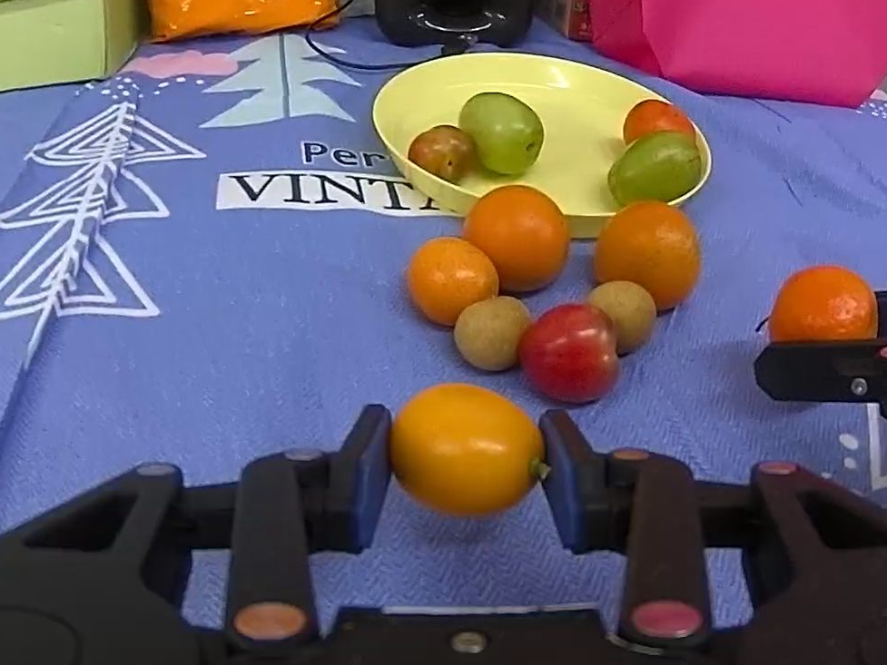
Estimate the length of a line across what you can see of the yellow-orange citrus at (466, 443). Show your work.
True size ~ 2.8 cm
Edge pixels: (466, 385), (466, 517)
Size in the image = 517 - 385 = 132 px
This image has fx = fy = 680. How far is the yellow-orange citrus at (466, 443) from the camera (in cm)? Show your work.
Distance = focal length * true size / size in the image = 680 * 2.8 / 132 = 14.4 cm
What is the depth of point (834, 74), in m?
0.49
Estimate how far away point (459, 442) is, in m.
0.13
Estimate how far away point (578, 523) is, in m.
0.10
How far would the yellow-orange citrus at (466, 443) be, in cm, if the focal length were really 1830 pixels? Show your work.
Distance = focal length * true size / size in the image = 1830 * 2.8 / 132 = 38.8 cm
